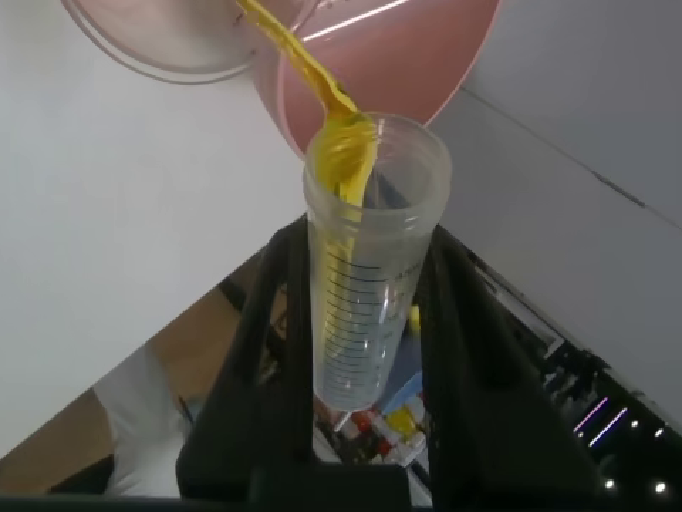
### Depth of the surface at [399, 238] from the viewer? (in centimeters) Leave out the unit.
10.4

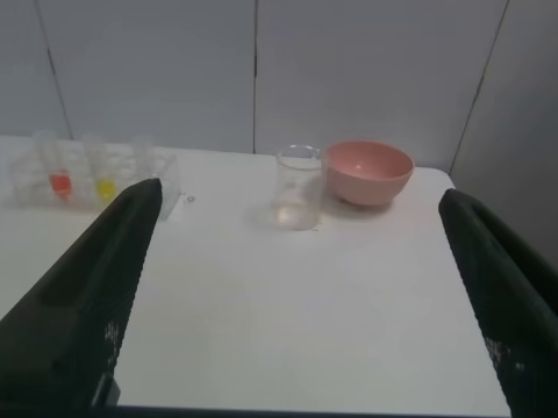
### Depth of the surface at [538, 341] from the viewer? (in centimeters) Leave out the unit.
7.7

